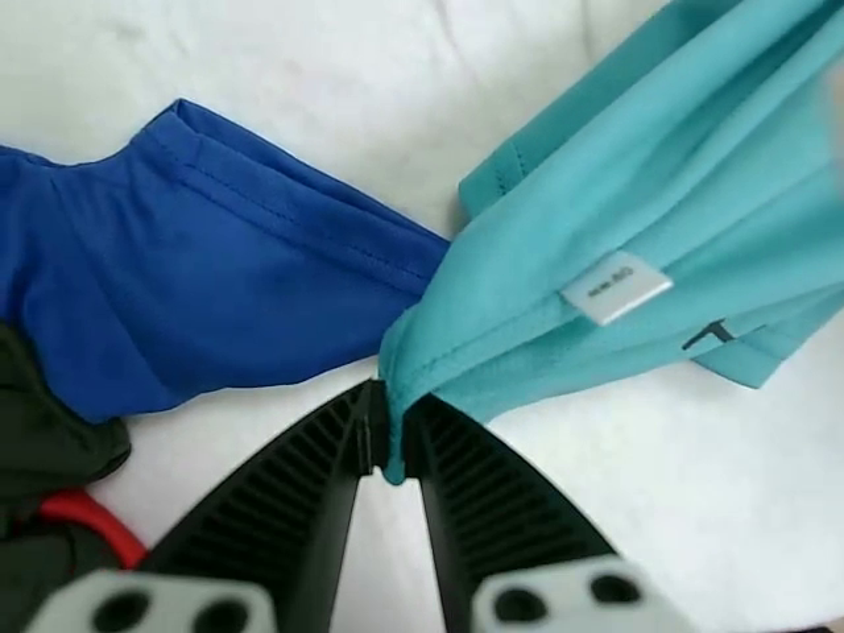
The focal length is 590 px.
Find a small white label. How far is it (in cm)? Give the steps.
Location: (620, 282)
Edge pixels: (577, 307), (649, 266)
Size in the image = sqrt((649 - 577)^2 + (307 - 266)^2) = 83 px
Actual size ≈ 1.8 cm
Depth = focal length * actual size / size in the image = 590 * 1.8 / 83 = 12.8 cm
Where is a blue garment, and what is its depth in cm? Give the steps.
Location: (194, 263)
Edge pixels: (185, 101), (245, 386)
Size in the image = sqrt((245 - 185)^2 + (386 - 101)^2) = 291 px
Actual size ≈ 8.9 cm
Depth = focal length * actual size / size in the image = 590 * 8.9 / 291 = 18.0 cm
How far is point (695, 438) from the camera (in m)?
0.185
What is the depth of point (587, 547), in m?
0.085
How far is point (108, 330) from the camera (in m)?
0.186
